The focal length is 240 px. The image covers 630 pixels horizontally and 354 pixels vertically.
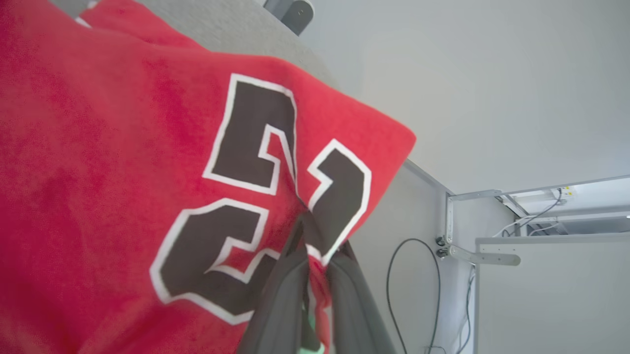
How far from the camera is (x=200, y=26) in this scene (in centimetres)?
20.2

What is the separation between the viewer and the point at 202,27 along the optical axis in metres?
0.204

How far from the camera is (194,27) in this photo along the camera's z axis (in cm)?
19.9
